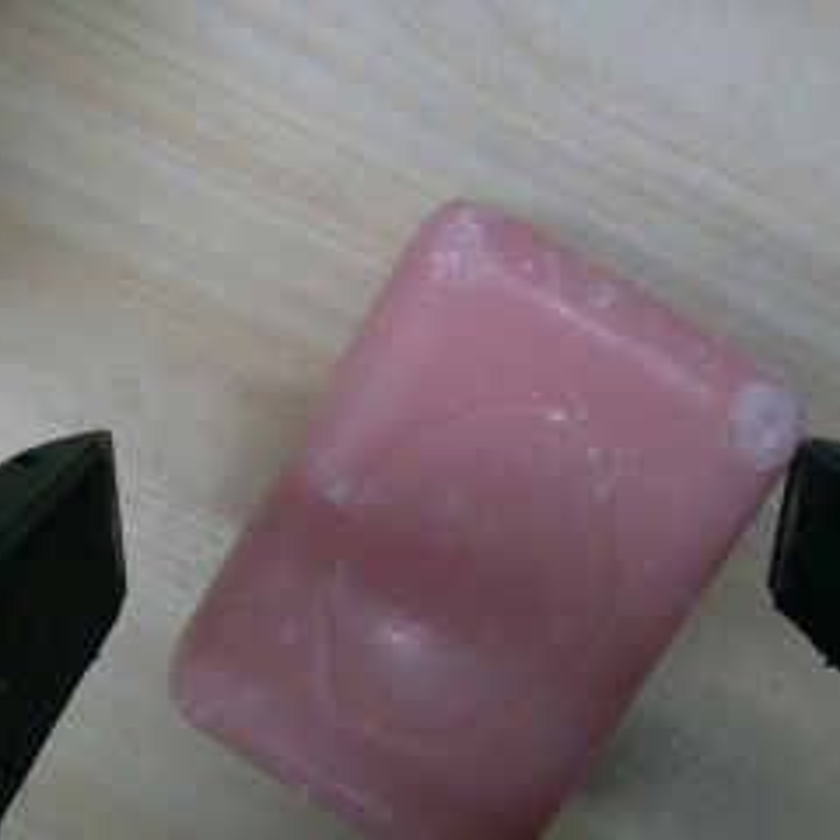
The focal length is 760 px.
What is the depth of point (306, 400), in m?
0.12
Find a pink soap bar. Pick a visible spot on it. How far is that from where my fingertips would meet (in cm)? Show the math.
Where the fingertips would meet: pixel (436, 463), depth ≈ 11.2 cm
Pink soap bar: pixel (544, 449), depth ≈ 8.8 cm
Forward = object depth - fingertip depth = 8.8 - 11.2 = -2.4 cm
Right of the fingertips ≈ 1.0 cm
Down from the fingertips ≈ -0.3 cm
Distance = sqrt(forward^2 + right^2 + down^2) = sqrt((-2.4)^2 + 1.0^2 + (-0.3)^2) = 2.6 cm
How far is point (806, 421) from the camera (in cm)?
11.3
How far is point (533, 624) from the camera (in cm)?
8.9
